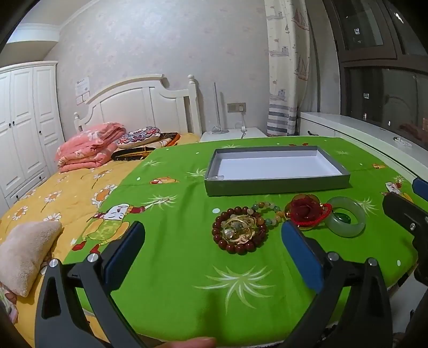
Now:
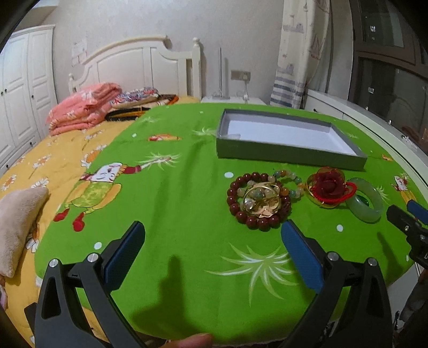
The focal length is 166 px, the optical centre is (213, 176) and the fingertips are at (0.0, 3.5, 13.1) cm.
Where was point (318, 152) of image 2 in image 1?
[299, 180]
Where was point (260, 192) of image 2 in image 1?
[238, 223]
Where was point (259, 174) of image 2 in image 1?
[240, 208]
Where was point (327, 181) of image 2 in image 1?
[301, 206]
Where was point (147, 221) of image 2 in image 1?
[150, 252]
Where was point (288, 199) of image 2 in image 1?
[263, 227]
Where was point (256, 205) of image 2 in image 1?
[236, 234]
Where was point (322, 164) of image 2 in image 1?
[304, 189]
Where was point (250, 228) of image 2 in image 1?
[230, 252]
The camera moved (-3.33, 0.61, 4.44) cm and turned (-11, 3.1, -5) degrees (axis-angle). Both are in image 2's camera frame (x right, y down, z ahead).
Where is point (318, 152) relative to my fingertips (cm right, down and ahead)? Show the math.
Same point in image 1: (299, 180)
Lens distortion: too large to triangulate
Depth by eye ≈ 22.0 cm
Right of the camera ≈ 16.4 cm
Down from the camera ≈ -3.7 cm
From the fingertips = (right, down, depth) - fingertips = (16.4, -3.7, 22.0) - (0.0, 3.5, 13.1) = (16.4, -7.2, 8.9) cm
Between the fingers? no
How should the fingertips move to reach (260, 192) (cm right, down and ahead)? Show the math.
Same point in image 1: (238, 223)
Lens distortion: small
Without the rotation = (238, 223) rotated by (11, -3.1, 5) degrees = (225, 191)
Parallax in x = 225 - 260 = -35 px
Pixels from centre = 225 - 213 = 12 px
Depth = (focal length · move right - pixels from centre · move ahead) / parallax = (166 · (-3.33) - 12 · 4.44) / (-35) = (-552.78 - 53.28) / (-35) = -606.06 / (-35) = 17.3 cm
Right of the camera ≈ 5.1 cm
Down from the camera ≈ 1.8 cm
From the fingertips = (right, down, depth) - fingertips = (5.1, 1.8, 17.3) - (0.0, 3.5, 13.1) = (5.1, -1.7, 4.2) cm
Between the fingers? no
